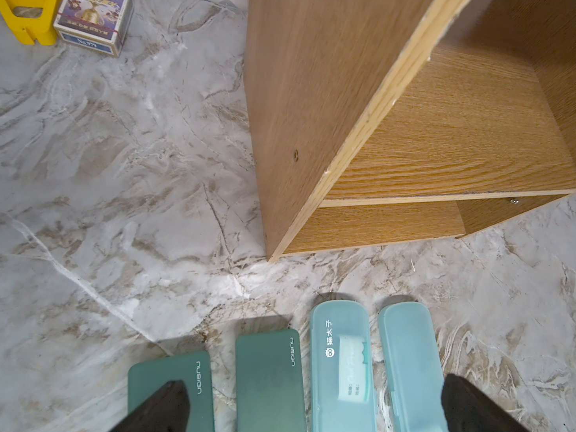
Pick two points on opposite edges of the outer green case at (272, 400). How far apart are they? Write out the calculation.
Real size ≈ 6.7 cm
Opposite edges: (236, 403), (304, 398)
Size in pixels = √((304 - 236)² + (403 - 398)²) = 68 px
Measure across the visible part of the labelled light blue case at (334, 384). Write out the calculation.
Real size ≈ 7.2 cm
Opposite edges: (312, 386), (373, 383)
Size in pixels = √((373 - 312)² + (386 - 383)²) = 61 px
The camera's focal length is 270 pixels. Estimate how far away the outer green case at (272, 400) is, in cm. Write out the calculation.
Depth = focal length × real size / size in pixels = 270 × 6.7 / 68 = 26.6 cm
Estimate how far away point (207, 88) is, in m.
0.365
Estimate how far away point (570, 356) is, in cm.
44.3
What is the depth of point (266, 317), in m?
0.311
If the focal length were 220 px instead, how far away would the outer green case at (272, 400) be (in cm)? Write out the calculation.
Depth = focal length × real size / size in pixels = 220 × 6.7 / 68 = 21.7 cm
